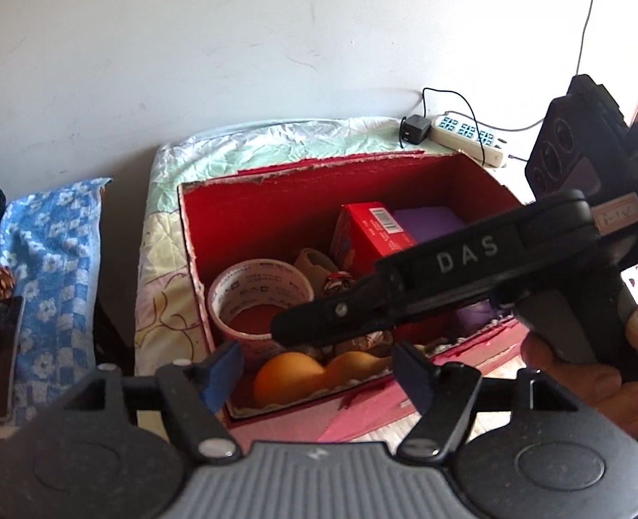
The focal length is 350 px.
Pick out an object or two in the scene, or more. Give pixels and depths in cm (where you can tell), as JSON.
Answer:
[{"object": "red cardboard box", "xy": [191, 251], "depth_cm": 20.1}, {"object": "orange-brown gourd", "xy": [305, 377]}, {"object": "blue towel", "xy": [54, 256], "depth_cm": 36.1}, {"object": "red carton", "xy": [375, 232], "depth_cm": 29.8}, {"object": "power strip", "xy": [468, 137], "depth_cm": 61.3}, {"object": "tape roll", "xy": [259, 298], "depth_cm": 32.4}]

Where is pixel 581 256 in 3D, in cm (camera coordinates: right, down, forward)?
(10.1, -0.1, 10.5)

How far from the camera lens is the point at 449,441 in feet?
0.196

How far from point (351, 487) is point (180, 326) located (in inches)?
11.70

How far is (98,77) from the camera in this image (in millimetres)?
433

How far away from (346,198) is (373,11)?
0.435 metres

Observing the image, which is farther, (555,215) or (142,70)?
(142,70)

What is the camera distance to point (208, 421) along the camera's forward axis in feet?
0.223

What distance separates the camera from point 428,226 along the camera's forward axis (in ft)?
1.122

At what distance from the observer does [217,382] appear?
0.108 metres

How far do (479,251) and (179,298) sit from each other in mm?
302

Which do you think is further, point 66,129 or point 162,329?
point 66,129

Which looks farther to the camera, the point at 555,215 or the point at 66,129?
the point at 66,129

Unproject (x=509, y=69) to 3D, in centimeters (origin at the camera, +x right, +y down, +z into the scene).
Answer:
(46.7, -46.7, 66.2)

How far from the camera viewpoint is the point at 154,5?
0.387m

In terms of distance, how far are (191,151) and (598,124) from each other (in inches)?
21.92

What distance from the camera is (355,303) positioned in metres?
0.144

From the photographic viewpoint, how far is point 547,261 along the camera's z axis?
9.6 cm
